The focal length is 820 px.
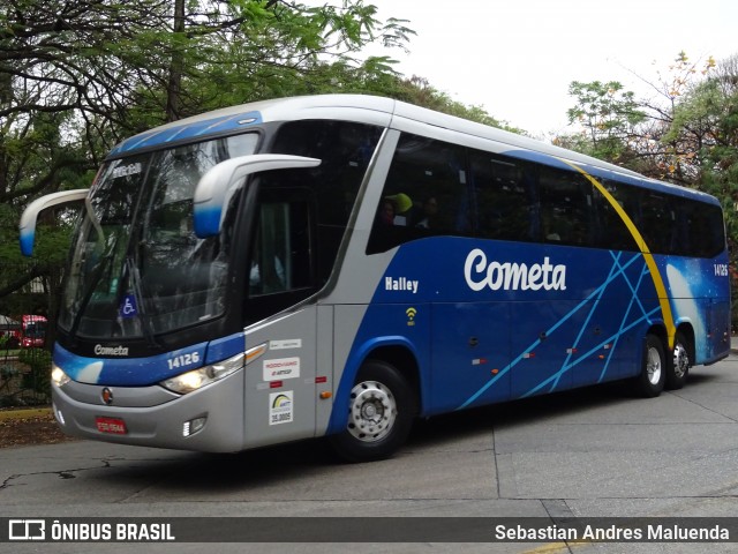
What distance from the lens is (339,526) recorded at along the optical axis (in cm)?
609

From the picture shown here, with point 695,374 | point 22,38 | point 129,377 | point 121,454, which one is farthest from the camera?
point 695,374

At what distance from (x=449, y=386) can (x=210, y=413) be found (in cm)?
323

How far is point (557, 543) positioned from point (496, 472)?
229cm

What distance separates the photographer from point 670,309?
14.0 meters

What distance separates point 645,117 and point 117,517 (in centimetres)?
2655

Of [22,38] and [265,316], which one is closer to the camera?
[265,316]

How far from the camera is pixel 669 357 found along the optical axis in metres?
14.1

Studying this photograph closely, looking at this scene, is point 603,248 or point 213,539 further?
point 603,248

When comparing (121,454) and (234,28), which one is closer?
(121,454)

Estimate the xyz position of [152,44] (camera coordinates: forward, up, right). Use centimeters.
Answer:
(1148, 327, -304)

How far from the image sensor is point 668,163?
91.2 ft

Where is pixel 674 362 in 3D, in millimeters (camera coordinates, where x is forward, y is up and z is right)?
(14227, -1496, 5310)

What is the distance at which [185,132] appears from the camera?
26.3 feet

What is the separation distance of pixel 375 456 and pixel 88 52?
6782 mm

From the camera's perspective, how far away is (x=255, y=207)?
7285 mm

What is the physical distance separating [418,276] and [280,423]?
7.89ft

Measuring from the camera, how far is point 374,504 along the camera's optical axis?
6719 mm

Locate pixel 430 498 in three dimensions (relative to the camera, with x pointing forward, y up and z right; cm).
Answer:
(692, -187, 52)

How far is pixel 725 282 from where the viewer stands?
16062 mm

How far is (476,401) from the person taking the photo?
9672 millimetres

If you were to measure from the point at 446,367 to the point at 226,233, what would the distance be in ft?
10.7

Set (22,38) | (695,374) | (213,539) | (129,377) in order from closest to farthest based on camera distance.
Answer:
(213,539)
(129,377)
(22,38)
(695,374)
